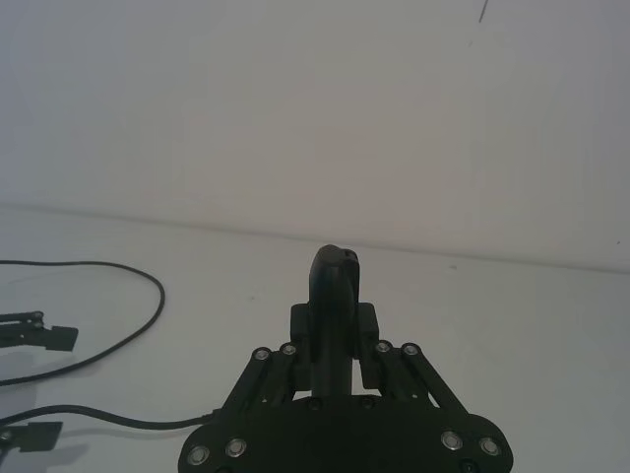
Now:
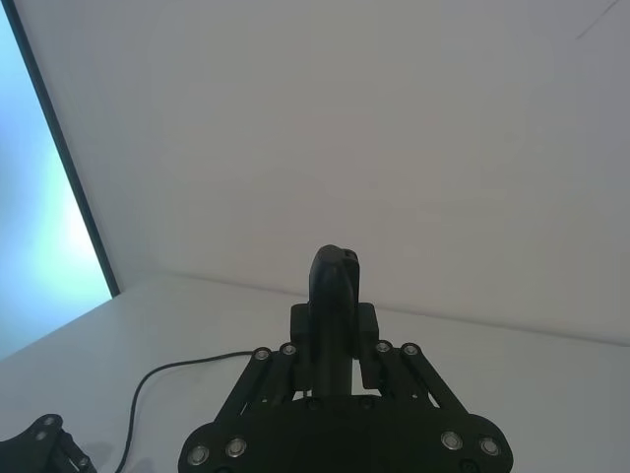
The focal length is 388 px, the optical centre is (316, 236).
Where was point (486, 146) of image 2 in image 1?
[347, 69]
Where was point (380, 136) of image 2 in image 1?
[252, 50]
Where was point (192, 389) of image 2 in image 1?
[32, 295]
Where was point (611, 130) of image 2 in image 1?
[442, 65]
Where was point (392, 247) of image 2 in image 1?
[259, 168]
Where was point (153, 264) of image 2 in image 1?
out of view
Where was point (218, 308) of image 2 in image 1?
[67, 226]
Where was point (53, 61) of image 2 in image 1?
out of view
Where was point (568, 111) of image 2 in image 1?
[412, 44]
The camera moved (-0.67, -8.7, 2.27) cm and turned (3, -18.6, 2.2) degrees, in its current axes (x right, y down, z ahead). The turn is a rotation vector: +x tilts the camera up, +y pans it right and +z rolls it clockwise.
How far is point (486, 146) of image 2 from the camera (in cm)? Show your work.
Same point in image 1: (347, 69)
Lens distortion: small
With the camera's turn undone = (347, 69) rotated by (-3, 18.6, -2.2) degrees = (473, 77)
Shift in y = 77 - 146 = -69 px
Pixels from centre = 77 - 236 = -159 px
Depth = (focal length * move down - pixels from centre * move ahead) / shift = (388 * (-8.7) - (-159) * 2.27) / (-69) = (-3375.6 - (-360.93)) / (-69) = -3014.67 / (-69) = 43.7 cm
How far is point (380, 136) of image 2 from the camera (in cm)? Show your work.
Same point in image 1: (252, 50)
Lens distortion: small
With the camera's turn undone = (252, 50) rotated by (-3, 18.6, -2.2) degrees = (373, 75)
Shift in y = 75 - 136 = -61 px
Pixels from centre = 75 - 236 = -161 px
Depth = (focal length * move down - pixels from centre * move ahead) / shift = (388 * (-8.7) - (-161) * 2.27) / (-61) = (-3375.6 - (-365.47)) / (-61) = -3010.13 / (-61) = 49.3 cm
